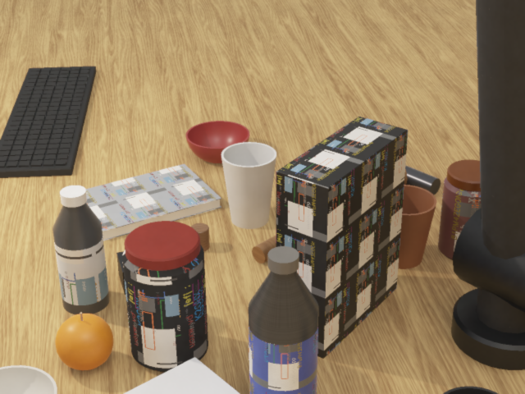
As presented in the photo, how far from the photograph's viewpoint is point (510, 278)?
3.358ft

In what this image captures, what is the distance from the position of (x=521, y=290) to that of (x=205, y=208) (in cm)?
52.3

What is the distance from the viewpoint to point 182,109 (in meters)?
1.707

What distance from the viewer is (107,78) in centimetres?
183.9

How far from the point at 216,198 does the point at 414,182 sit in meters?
0.300

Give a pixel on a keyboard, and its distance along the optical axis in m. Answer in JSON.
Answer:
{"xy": [47, 122], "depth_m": 1.623}

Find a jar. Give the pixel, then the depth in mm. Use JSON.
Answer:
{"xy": [166, 295], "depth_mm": 1017}

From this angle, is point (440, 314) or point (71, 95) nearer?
point (440, 314)

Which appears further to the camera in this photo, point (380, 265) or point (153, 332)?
point (380, 265)

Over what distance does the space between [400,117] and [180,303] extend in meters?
0.764

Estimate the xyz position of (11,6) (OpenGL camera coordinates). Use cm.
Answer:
(-59.0, 44.7, -223.3)

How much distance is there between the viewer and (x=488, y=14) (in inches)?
34.01

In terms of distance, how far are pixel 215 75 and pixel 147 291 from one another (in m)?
0.898

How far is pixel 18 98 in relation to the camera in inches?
67.74

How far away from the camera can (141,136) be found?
161.1cm

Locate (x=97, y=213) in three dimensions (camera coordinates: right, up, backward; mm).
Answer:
(-236, -23, -1357)

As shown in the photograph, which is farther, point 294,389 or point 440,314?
point 440,314

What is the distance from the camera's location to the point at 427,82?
180.7 cm

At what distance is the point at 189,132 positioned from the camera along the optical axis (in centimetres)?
153.5
